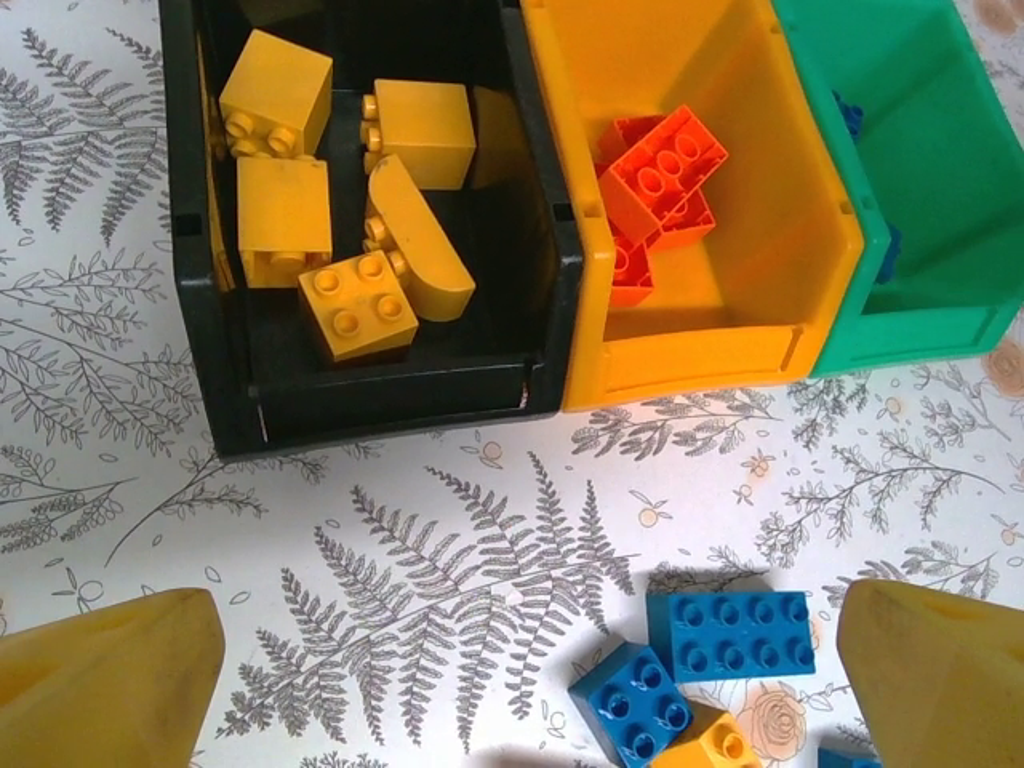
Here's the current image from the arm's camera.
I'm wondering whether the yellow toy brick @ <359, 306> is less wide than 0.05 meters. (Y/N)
Y

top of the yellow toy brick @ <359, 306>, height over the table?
0.045 meters

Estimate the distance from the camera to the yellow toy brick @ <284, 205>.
0.225 meters

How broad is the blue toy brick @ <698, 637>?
0.031 meters

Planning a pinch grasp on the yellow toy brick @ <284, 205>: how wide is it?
0.031 meters

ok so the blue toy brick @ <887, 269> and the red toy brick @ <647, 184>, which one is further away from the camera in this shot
the blue toy brick

